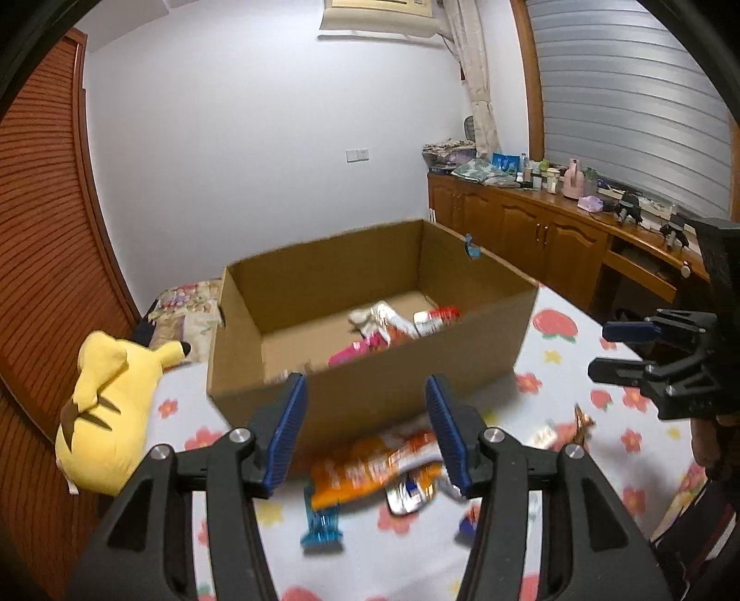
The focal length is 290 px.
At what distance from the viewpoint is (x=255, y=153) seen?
1.606 m

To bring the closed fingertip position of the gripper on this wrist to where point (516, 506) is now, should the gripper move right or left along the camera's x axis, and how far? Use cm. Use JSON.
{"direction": "right", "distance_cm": 3.4}

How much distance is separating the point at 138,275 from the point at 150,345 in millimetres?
1344

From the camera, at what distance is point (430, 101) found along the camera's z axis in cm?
180.7

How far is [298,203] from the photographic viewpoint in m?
1.907

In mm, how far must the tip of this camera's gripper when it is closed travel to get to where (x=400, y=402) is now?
129

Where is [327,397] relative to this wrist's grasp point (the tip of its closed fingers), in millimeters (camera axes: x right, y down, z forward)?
(-30, 33, 73)

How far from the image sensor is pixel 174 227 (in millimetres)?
1611

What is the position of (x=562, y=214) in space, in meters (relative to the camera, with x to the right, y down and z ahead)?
(0.967, -0.460, 1.115)

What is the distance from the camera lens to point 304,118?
1.598 meters

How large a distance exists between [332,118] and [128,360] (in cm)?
189.8

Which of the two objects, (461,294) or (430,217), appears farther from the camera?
(430,217)

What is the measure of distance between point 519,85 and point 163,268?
2.879 m

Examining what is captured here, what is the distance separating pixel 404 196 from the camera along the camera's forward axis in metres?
2.182

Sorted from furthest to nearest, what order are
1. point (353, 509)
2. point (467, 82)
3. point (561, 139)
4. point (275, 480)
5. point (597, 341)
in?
1. point (467, 82)
2. point (561, 139)
3. point (597, 341)
4. point (353, 509)
5. point (275, 480)

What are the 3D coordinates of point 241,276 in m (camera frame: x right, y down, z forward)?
(-0.175, -0.042, 0.364)

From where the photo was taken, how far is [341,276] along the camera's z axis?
0.420 m

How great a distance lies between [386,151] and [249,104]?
42.32 inches

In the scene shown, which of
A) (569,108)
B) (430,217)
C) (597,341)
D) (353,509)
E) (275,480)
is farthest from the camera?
(430,217)

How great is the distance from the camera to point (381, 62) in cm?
152.3

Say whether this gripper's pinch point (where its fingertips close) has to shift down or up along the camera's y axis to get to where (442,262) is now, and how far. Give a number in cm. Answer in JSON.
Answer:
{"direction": "up", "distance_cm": 9.9}

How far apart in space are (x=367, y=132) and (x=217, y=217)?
123.5cm

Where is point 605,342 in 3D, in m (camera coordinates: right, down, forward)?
(0.361, 0.055, 0.316)

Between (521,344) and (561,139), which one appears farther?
(561,139)

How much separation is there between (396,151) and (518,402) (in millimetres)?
2128

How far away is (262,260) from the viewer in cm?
36.6

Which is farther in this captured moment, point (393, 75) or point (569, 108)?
point (393, 75)
